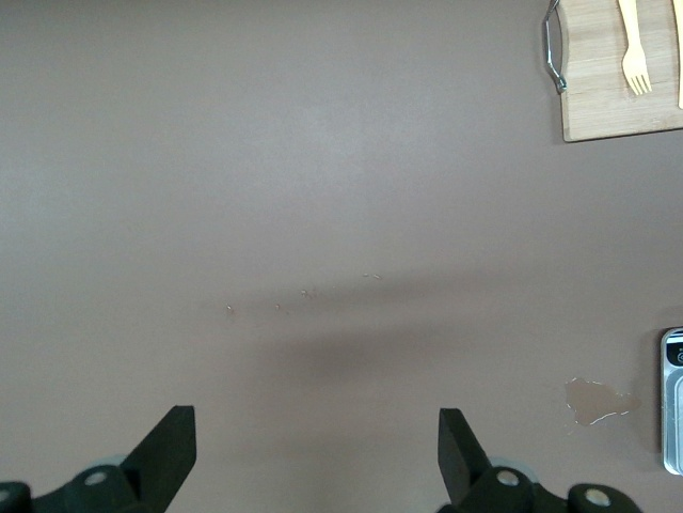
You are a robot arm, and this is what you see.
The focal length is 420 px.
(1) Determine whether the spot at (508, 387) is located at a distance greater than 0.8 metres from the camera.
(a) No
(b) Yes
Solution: a
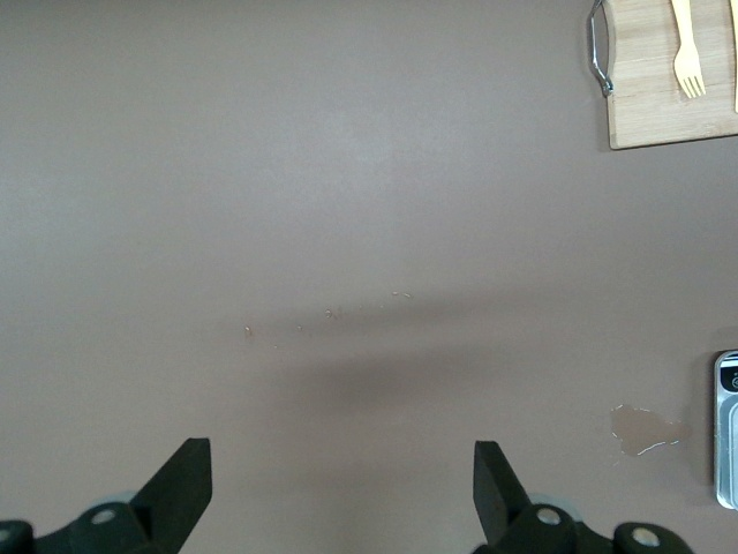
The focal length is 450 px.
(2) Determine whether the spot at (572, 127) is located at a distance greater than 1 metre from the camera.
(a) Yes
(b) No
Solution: b
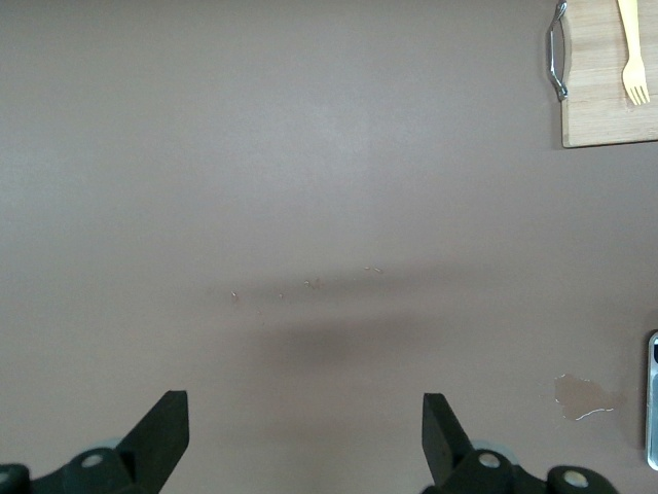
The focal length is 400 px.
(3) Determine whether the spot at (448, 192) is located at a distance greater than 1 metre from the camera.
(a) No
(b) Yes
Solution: a
